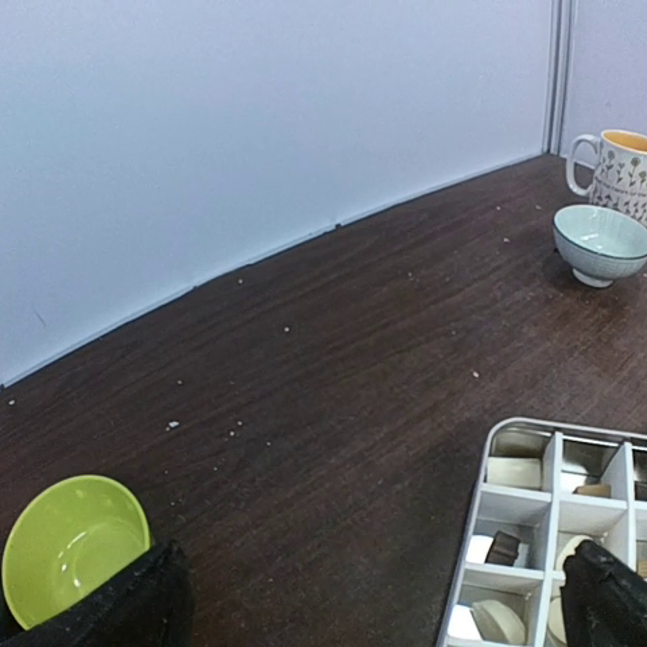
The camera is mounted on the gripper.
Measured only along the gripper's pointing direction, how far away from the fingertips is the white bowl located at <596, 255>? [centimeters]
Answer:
Roughly 32.4cm.
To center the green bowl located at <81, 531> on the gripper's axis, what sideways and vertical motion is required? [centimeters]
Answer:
It's 20.4cm left and 13.9cm down in the gripper's frame.
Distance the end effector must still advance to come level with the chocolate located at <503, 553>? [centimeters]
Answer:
Still 9.4cm.
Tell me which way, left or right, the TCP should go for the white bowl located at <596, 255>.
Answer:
Pretty sure it's right.
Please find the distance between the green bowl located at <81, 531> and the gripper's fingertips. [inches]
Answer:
I'd put it at 10.6in.
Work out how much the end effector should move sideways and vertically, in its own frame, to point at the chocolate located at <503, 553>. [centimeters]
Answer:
To center the chocolate located at <503, 553> on the tool axis, the gripper moves 7.0cm right and 11.6cm down.
